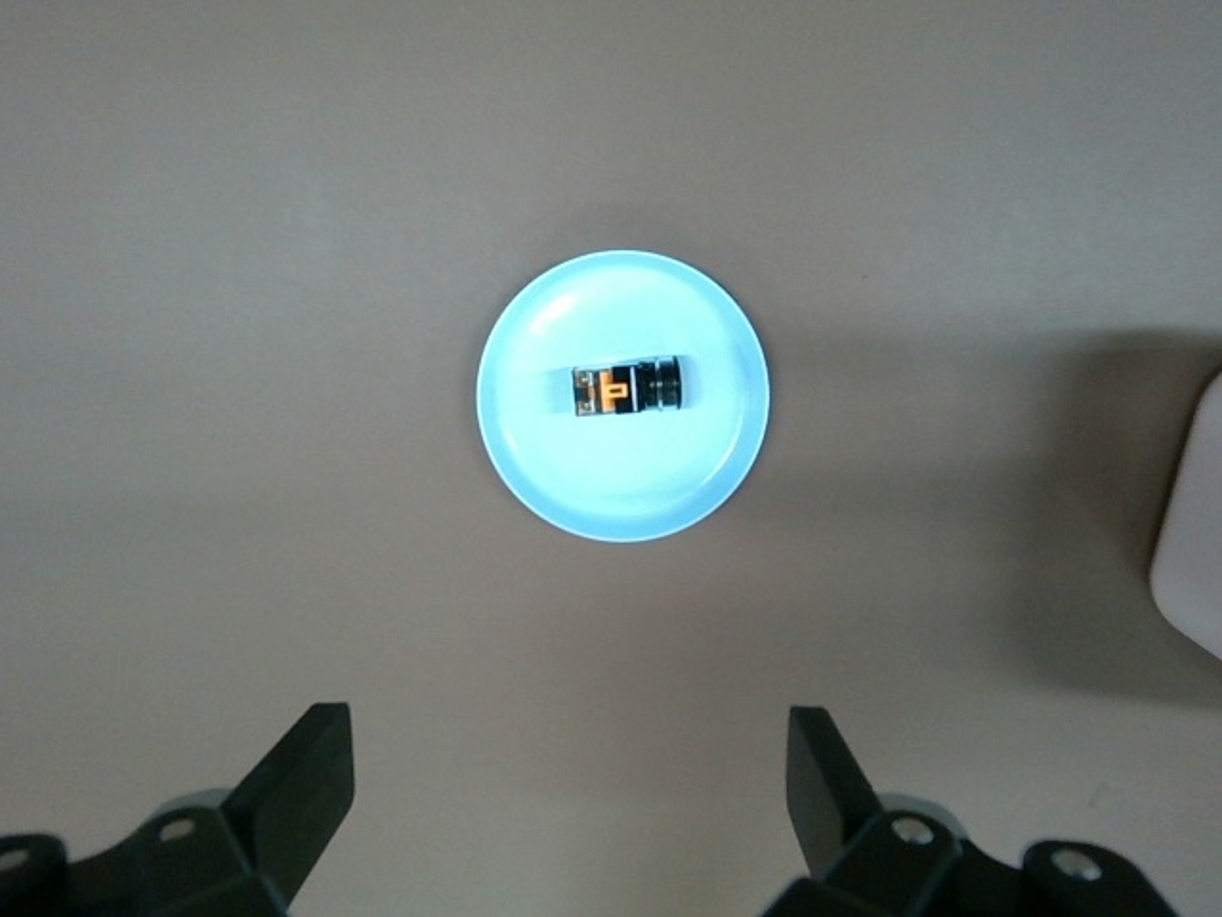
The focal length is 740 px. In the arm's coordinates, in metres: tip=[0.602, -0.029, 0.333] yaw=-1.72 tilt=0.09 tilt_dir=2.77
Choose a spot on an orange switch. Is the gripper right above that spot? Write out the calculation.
Orange switch: at (625, 388)
Spot straight below the gripper: (612, 471)
Error right in the image ≈ 0.011 m
Error up in the image ≈ 0.057 m
Image right, in the arm's axes = (cos(yaw), sin(yaw)) = (cos(-1.72), sin(-1.72)) = (-0.149, -0.989)
Image up, in the arm's axes = (-sin(yaw), cos(yaw)) = (0.989, -0.149)
Move = error right * image right + error up * image up = 0.011 * (-0.149, -0.989) + 0.057 * (0.989, -0.149) = (0.055, -0.019) m
New position = tip + move = (0.602, -0.029) + (0.055, -0.019) = (0.657, -0.048) m
Distance to move = sqrt(0.055^2 + (-0.019)^2) = 0.058 m
Lined up (within 0.02 m)? 0.058 >= 0.02, so no
